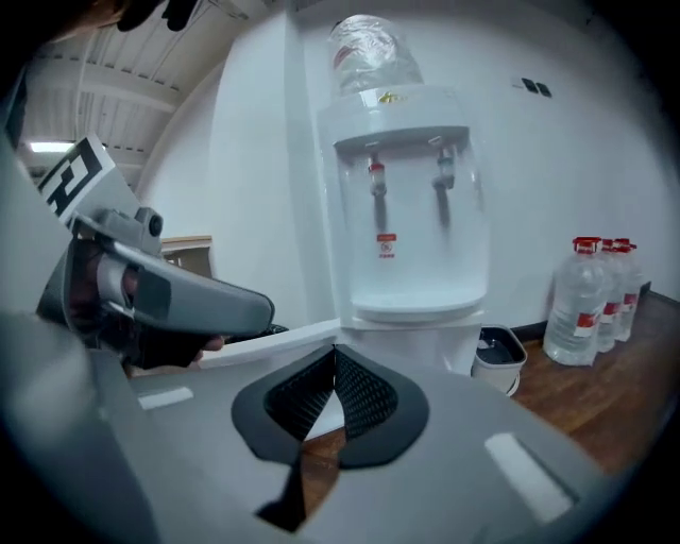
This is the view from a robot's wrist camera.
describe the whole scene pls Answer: A white water dispenser with a plastic-wrapped bottle on top stands against a white wall. Large clear bottles with red caps and a small bin sit on the brown wooden floor to its right. The gripper's grey and black parts fill the foreground, and another grey device with a black-and-white marker is on the left.
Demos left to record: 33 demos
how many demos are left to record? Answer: There are 33 demos left to record.
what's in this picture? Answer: A fisheye view past a grey and black gripper shows a white water dispenser against a white wall, with some clear bottles on the wooden floor to the right.
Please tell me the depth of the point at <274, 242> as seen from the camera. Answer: ~545 millimetres
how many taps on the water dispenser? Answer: Two taps.
